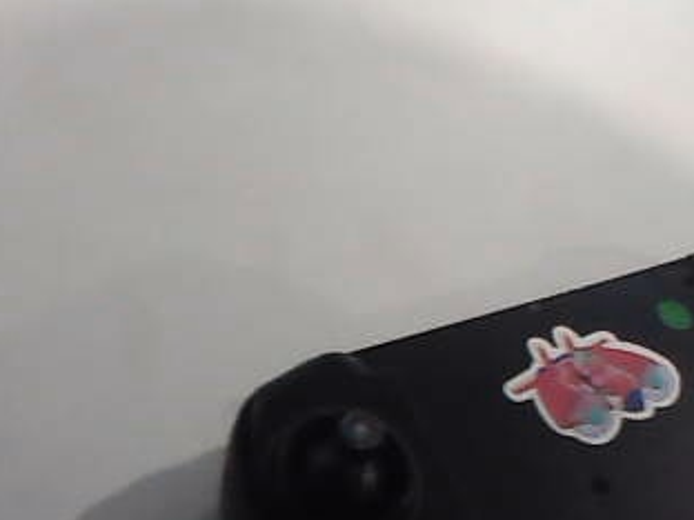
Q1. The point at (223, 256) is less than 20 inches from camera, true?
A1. Yes.

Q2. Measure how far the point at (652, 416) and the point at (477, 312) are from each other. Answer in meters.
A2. 0.066

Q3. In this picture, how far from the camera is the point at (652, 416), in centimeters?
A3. 25.8

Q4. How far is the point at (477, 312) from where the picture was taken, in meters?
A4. 0.304

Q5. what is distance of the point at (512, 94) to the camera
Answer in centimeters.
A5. 36.9

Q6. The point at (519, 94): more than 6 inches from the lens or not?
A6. Yes.

